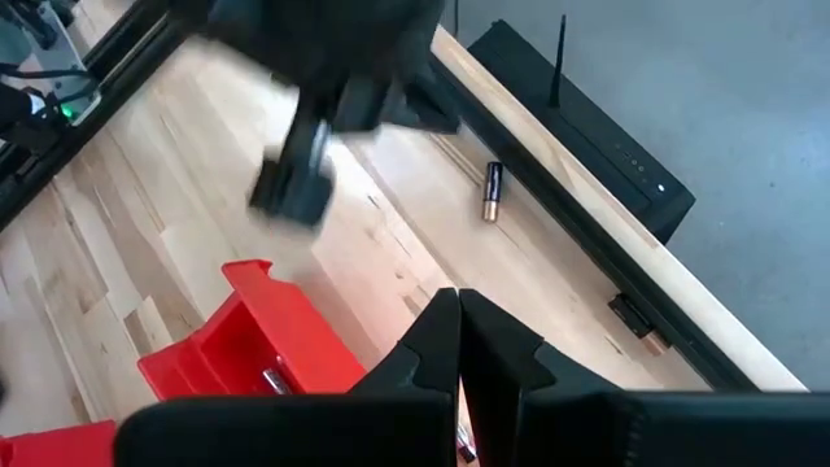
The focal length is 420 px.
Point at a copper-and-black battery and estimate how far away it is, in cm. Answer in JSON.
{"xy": [494, 167], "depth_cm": 34.5}
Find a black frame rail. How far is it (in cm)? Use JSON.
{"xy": [145, 36], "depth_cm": 49.5}
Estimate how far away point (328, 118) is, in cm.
20.2
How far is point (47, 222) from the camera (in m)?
0.51
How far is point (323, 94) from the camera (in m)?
0.19
